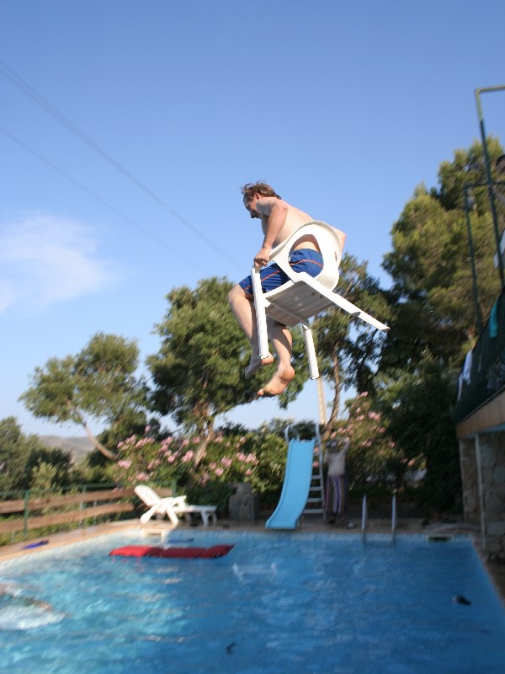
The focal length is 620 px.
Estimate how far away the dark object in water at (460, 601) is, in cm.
528.5
